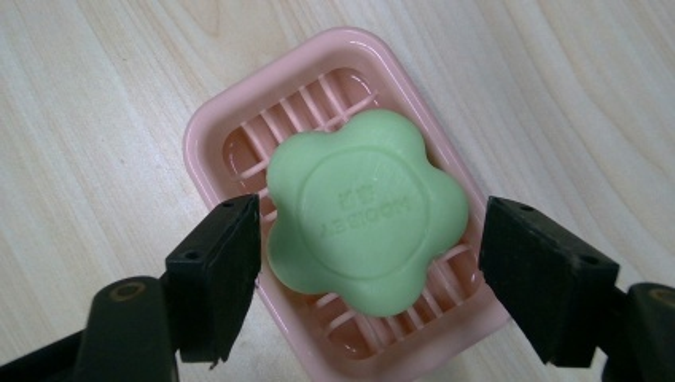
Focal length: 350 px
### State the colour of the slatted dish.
The slatted dish is pink.

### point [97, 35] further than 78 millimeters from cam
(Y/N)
Y

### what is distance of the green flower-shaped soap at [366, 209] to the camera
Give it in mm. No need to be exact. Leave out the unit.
101

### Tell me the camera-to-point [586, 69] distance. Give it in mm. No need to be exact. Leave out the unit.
151

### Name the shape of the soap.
a five-petalled flower

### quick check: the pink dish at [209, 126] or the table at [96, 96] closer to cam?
pink dish

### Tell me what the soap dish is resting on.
a light wooden surface

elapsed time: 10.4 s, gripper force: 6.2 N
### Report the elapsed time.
10.4 s

